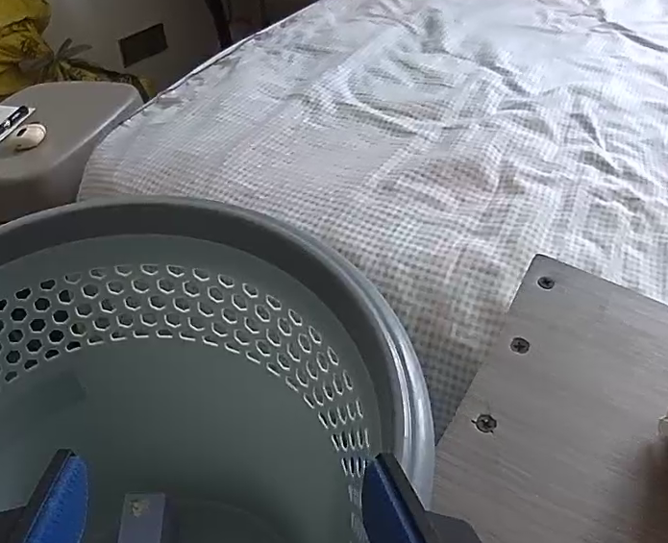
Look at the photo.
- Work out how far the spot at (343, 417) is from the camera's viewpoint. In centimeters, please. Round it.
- Looks like 26 centimeters.
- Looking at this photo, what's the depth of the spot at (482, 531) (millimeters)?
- Maybe 181 millimeters.
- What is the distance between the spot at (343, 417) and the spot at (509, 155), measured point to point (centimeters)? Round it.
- Around 35 centimeters, point to point.
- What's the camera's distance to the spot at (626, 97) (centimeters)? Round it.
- It's 62 centimeters away.
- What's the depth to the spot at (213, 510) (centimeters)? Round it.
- The depth is 38 centimeters.
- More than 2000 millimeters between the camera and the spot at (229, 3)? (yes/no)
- no
